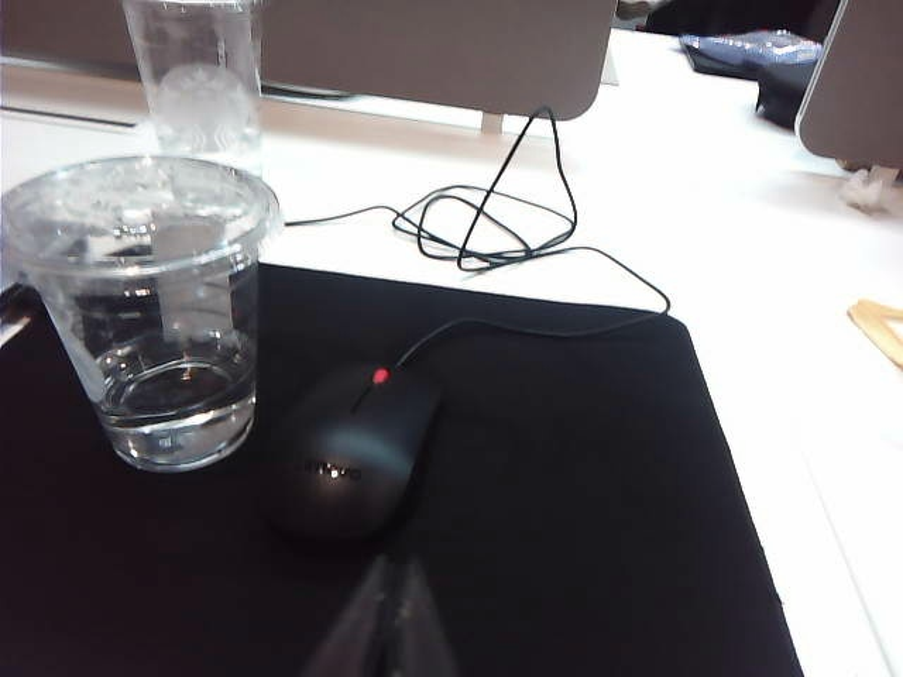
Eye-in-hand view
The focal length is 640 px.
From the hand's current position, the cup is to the left.
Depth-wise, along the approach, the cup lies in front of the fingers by 12.4 centimeters.
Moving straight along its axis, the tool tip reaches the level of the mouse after 12.1 centimeters.
